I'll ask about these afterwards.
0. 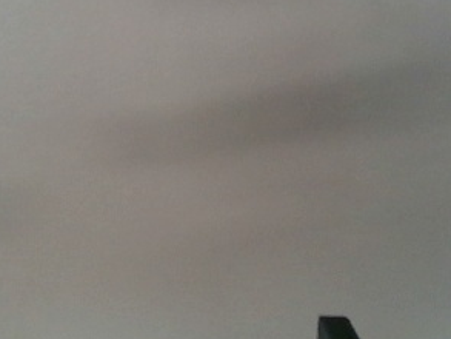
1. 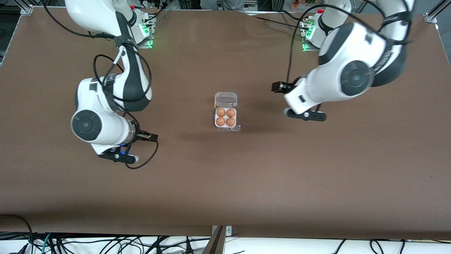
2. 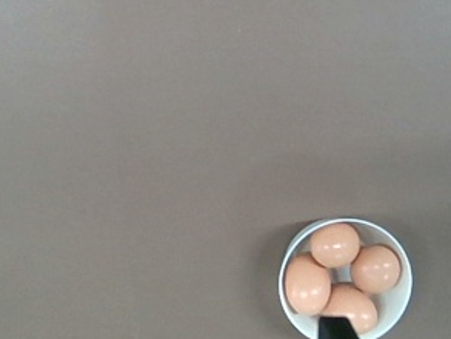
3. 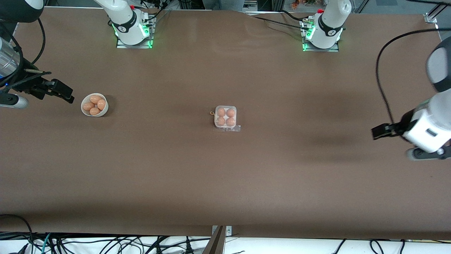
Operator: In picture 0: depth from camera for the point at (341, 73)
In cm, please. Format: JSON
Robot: {"answer_cm": 34.9}
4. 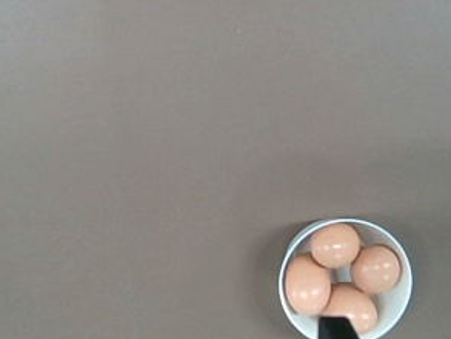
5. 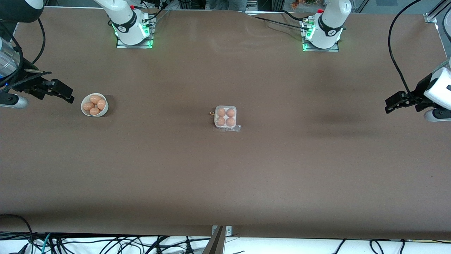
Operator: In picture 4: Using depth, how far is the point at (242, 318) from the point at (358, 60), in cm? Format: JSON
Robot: {"answer_cm": 26.9}
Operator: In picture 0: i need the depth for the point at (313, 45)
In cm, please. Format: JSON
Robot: {"answer_cm": 34.0}
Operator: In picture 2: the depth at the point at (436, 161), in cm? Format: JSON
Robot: {"answer_cm": 57.5}
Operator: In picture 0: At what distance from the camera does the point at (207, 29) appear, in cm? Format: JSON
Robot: {"answer_cm": 32.9}
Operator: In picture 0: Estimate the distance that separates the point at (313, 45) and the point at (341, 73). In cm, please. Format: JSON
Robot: {"answer_cm": 2.4}
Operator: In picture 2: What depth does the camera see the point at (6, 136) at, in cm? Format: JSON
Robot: {"answer_cm": 54.7}
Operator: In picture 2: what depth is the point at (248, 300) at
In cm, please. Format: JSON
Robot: {"answer_cm": 59.2}
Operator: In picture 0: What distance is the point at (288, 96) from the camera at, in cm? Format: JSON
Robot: {"answer_cm": 35.1}
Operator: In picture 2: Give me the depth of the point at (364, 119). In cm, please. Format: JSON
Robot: {"answer_cm": 56.4}
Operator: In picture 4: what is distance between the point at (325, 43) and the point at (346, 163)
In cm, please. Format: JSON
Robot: {"answer_cm": 11.5}
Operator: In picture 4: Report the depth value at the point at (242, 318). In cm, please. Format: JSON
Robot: {"answer_cm": 59.5}
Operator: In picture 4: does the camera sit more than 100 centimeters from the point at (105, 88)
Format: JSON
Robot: {"answer": false}
